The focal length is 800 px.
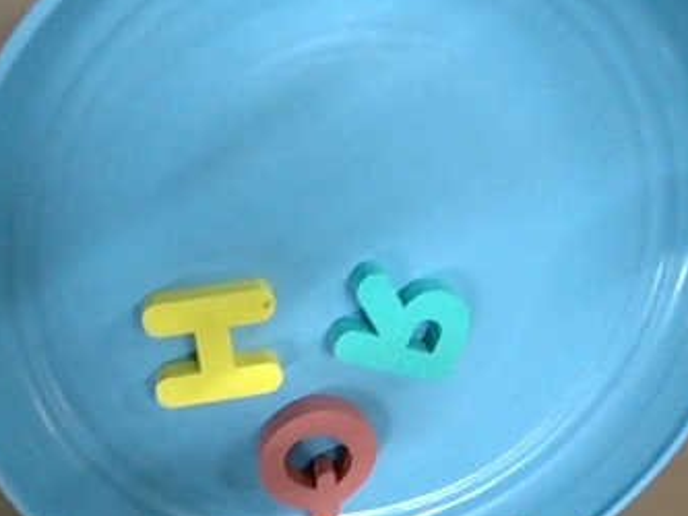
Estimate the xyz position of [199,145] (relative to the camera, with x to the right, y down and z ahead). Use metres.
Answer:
(-0.033, -0.026, 0.182)

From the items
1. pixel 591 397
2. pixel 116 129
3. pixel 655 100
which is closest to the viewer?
pixel 116 129

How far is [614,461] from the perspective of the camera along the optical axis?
228mm

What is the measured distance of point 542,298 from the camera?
21.8 cm

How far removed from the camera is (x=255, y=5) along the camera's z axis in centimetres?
17.2

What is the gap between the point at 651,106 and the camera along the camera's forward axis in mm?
199

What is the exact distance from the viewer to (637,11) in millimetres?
186

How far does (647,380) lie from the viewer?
224mm

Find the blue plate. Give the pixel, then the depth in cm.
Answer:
(538, 60), 19.2 cm

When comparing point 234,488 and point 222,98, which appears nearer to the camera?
point 222,98

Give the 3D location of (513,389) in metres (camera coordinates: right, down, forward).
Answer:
(0.047, 0.037, 0.226)

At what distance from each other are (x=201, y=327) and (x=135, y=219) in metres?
0.030

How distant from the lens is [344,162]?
191mm

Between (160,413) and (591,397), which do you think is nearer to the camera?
(160,413)

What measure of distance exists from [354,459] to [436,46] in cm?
11.0

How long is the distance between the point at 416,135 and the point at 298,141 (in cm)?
2.9

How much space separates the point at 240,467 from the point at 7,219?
0.297ft

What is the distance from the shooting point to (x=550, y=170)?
0.670ft
